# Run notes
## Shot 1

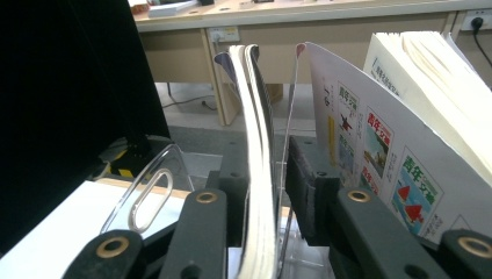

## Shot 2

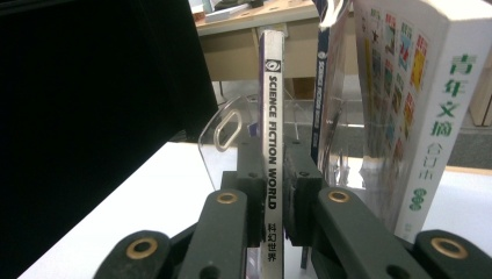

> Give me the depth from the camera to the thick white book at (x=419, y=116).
about 5.6 in
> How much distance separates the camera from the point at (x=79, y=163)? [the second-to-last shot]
about 54.6 in
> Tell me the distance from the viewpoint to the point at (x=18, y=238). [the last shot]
about 39.4 in
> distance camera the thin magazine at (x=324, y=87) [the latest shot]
about 6.2 in
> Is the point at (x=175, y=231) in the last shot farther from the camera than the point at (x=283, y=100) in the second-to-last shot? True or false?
false
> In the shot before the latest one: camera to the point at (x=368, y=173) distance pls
about 5.6 in
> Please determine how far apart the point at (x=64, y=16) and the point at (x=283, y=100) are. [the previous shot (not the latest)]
about 57.2 in
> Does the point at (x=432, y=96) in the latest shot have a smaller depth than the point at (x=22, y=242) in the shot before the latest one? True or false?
true
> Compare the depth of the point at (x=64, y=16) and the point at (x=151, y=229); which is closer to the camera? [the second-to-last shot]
the point at (x=151, y=229)
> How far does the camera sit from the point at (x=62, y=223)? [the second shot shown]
about 45.4 in
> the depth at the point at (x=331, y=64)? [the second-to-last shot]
about 6.1 in
